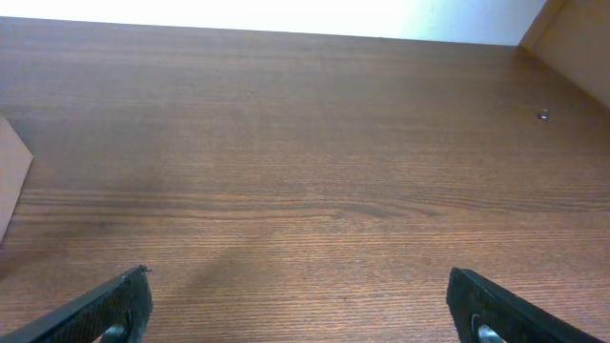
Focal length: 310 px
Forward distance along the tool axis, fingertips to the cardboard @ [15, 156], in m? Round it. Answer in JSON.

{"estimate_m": 0.18}

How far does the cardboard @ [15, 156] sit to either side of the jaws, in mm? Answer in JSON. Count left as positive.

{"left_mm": 257}

